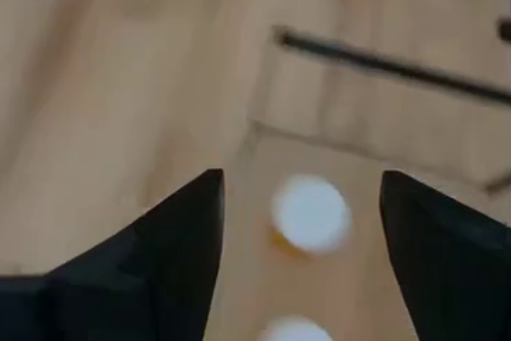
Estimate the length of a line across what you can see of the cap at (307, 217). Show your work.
Real size ≈ 4.7 cm
Edge pixels: (285, 240), (337, 188)
Size in the image = √((337 - 285)² + (240 - 188)²) = 74 px
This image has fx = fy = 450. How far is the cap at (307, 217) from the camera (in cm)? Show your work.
Distance from the camera = focal length · real size / size in the image = 450 · 4.7 / 74 = 28.6 cm
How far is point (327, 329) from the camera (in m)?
0.321
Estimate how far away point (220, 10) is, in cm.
47.0
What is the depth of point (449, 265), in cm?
7.6
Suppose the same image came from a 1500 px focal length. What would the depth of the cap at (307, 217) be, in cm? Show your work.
Distance from the camera = focal length · real size / size in the image = 1500 · 4.7 / 74 = 95.3 cm
